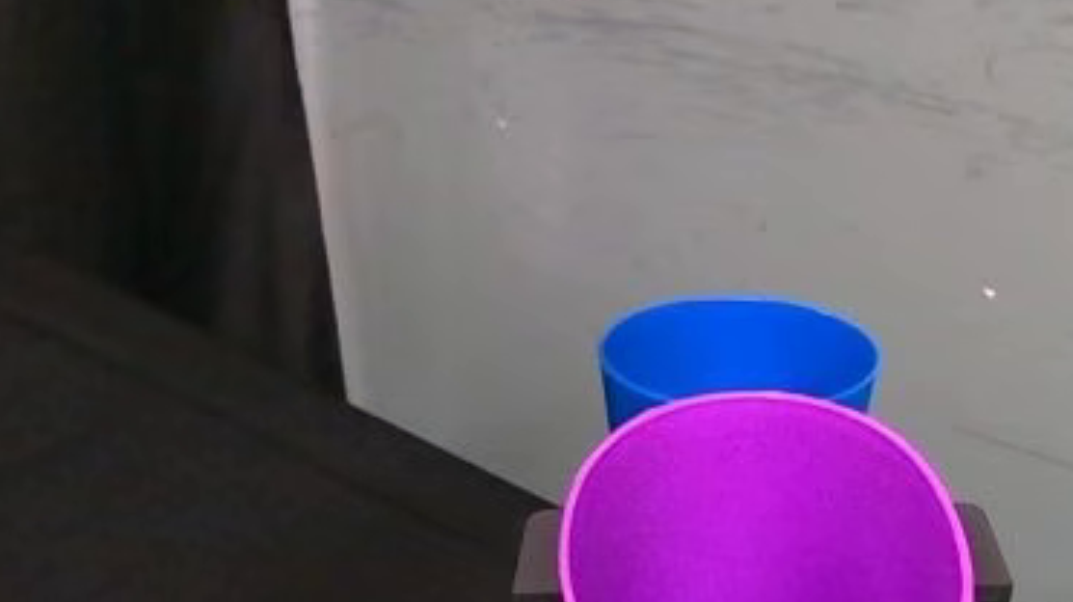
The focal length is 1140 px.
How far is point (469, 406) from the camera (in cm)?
101.5
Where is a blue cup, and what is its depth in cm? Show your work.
Pixel: (689, 345)
Edges: (599, 366), (876, 347)
Apparent size = √((876 − 599)² + (366 − 347)²) = 278 px
Physical size ≈ 6.5 cm
Distance = focal length × physical size ÷ apparent size = 1140 × 6.5 ÷ 278 = 26.7 cm
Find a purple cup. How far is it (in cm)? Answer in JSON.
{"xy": [762, 548], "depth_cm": 17.0}
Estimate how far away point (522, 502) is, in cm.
51.7
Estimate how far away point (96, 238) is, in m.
0.903
